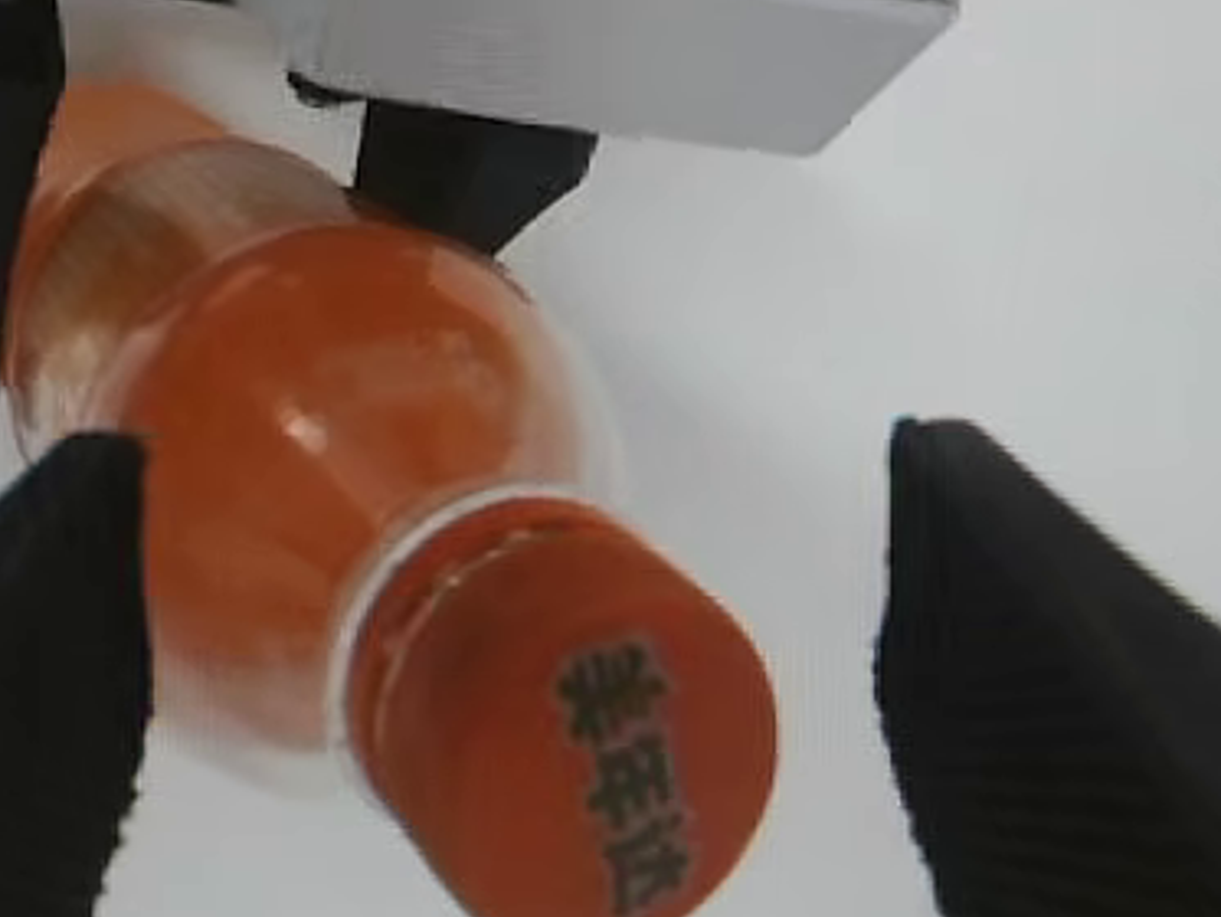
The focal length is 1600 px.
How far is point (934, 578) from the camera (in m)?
0.108
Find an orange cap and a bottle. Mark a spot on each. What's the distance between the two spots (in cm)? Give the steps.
Orange cap: pixel (561, 715), depth ≈ 11.2 cm
Bottle: pixel (387, 584), depth ≈ 12.4 cm
Difference across the image ≈ 1.5 cm
Depth difference = 12.4 − 11.2 = 1.2 cm
Total distance = √(difference across the image² + depth difference²) = √(1.5² + 1.2²) = 1.9 cm
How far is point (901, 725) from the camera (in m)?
0.117
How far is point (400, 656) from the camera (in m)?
0.118
